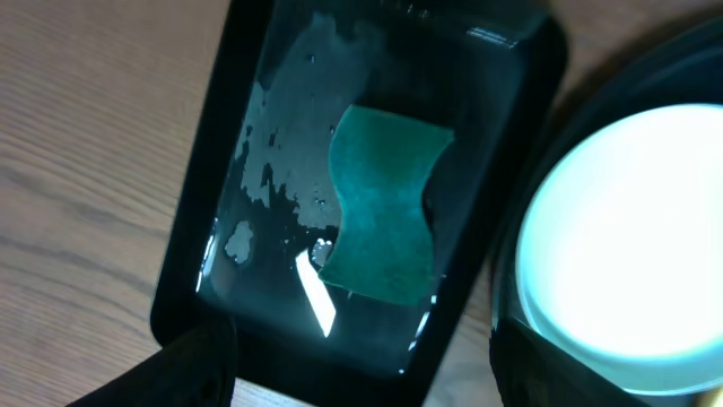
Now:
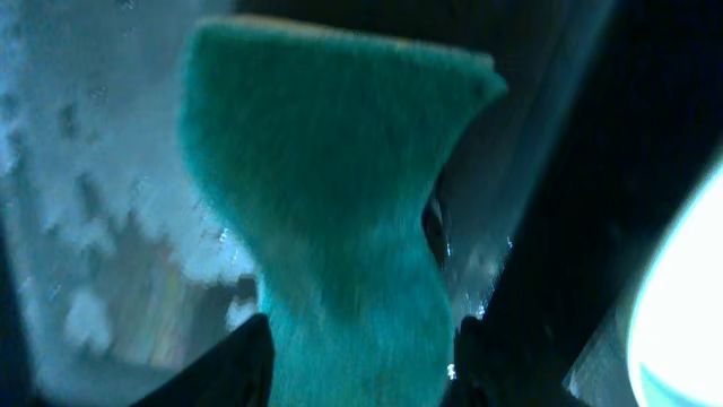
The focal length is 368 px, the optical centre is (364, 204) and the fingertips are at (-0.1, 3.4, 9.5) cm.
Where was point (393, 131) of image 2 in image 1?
[412, 152]
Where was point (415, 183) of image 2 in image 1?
[419, 175]
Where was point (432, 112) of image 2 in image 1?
[426, 149]
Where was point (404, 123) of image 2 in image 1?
[416, 150]
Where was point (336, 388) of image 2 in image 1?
[371, 272]
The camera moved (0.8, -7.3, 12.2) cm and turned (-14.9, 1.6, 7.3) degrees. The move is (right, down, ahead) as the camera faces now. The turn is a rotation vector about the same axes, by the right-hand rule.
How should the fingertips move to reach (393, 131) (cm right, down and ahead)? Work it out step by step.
In image 1: (412, 152)
Lens distortion: small
With the camera's turn undone = (412, 152) rotated by (14.9, -1.6, -7.3) degrees = (391, 43)
Shift in y = 43 - 131 = -88 px
Pixels from centre = 43 - 204 = -161 px
Depth = (focal length × move down - pixels from centre × move ahead) / shift = (368 × (-7.3) - (-161) × 12.2) / (-88) = (-2686.4 - (-1964.2)) / (-88) = -722.2 / (-88) = 8.2 cm
Right of the camera = (x - centre x) × depth / focal length = (393 - 364) × 8.2 / 368 = 0.6 cm
Down from the camera = (y - centre y) × depth / focal length = (131 - 204) × 8.2 / 368 = -1.6 cm
Offset = (right, down, depth) - fingertips = (0.6, -1.6, 8.2) - (-0.1, 3.4, 9.5) = (0.7, -5.0, -1.3) cm
Between the fingers? no
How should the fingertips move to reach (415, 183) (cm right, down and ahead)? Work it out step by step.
In image 1: (419, 175)
Lens distortion: small
With the camera's turn undone = (419, 175) rotated by (14.9, -1.6, -7.3) degrees = (401, 68)
Shift in y = 68 - 183 = -115 px
Pixels from centre = 68 - 204 = -136 px
Depth = (focal length × move down - pixels from centre × move ahead) / shift = (368 × (-7.3) - (-136) × 12.2) / (-115) = (-2686.4 - (-1659.2)) / (-115) = -1027.2 / (-115) = 8.9 cm
Right of the camera = (x - centre x) × depth / focal length = (415 - 364) × 8.9 / 368 = 1.2 cm
Down from the camera = (y - centre y) × depth / focal length = (183 - 204) × 8.9 / 368 = -0.5 cm
Offset = (right, down, depth) - fingertips = (1.2, -0.5, 8.9) - (-0.1, 3.4, 9.5) = (1.3, -3.9, -0.6) cm
Between the fingers? no
